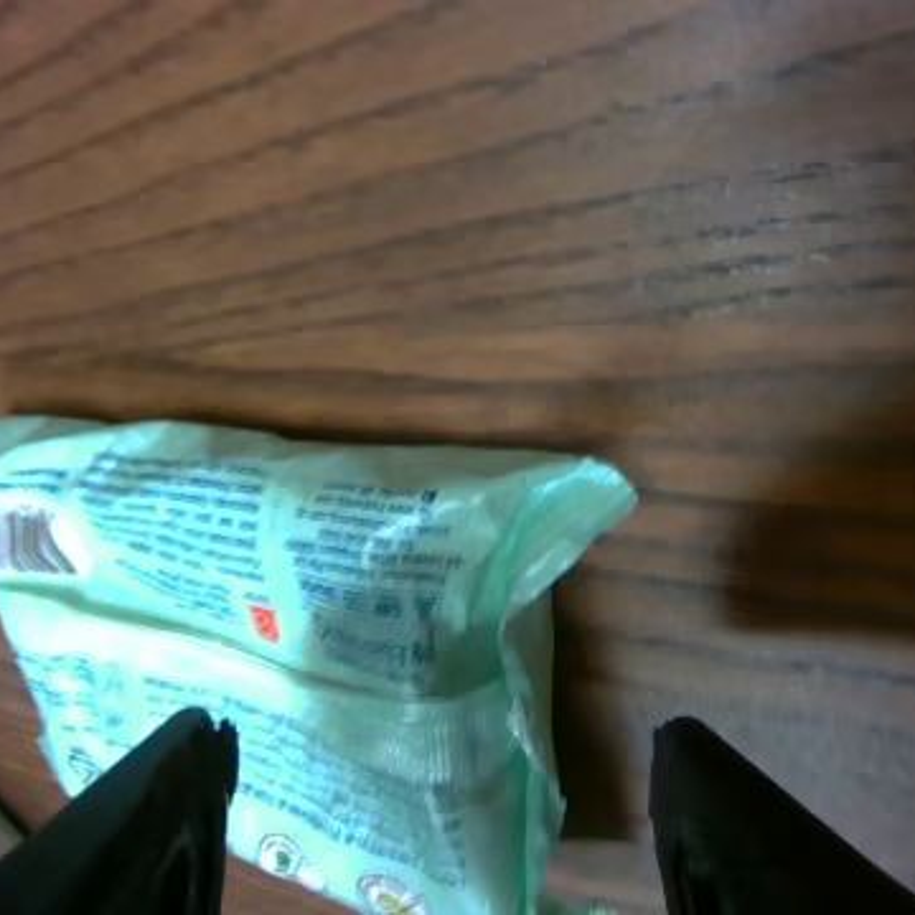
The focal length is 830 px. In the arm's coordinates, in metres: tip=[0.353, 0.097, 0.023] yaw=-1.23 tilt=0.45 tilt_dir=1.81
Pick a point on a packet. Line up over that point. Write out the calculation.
Packet: at (270, 580)
Where the gripper would land: (494, 701)
Gap right in the picture ≈ -0.032 m
Gap up in the picture ≈ 0.009 m
Picture right, in the arm's axes = (cos(yaw), sin(yaw)) = (cos(-1.23), sin(-1.23)) = (0.334, -0.942)
Picture up, in the arm's axes = (-sin(yaw), cos(yaw)) = (0.942, 0.334)
Move = gap right * picture right + gap up * picture up = -0.032 * (0.334, -0.942) + 0.009 * (0.942, 0.334) = (-0.002, 0.033) m
New position = tip + move = (0.353, 0.097) + (-0.002, 0.033) = (0.351, 0.130) m
Distance to move = sqrt((-0.002)^2 + 0.033^2) = 0.033 m
Lined up before the move (within 0.02 m)? 0.033 >= 0.02, so no
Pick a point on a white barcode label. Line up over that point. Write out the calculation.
White barcode label: at (21, 547)
Where the gripper would land: (494, 701)
Gap right in the picture ≈ -0.092 m
Gap up in the picture ≈ -0.002 m
Picture right, in the arm's axes = (cos(yaw), sin(yaw)) = (cos(-1.23), sin(-1.23)) = (0.334, -0.942)
Picture up, in the arm's axes = (-sin(yaw), cos(yaw)) = (0.942, 0.334)
Move = gap right * picture right + gap up * picture up = -0.092 * (0.334, -0.942) + (-0.002) * (0.942, 0.334) = (-0.033, 0.086) m
New position = tip + move = (0.353, 0.097) + (-0.033, 0.086) = (0.320, 0.183) m
Distance to move = sqrt((-0.033)^2 + 0.086^2) = 0.092 m
Lined up before the move (within 0.02 m)? 0.092 >= 0.02, so no
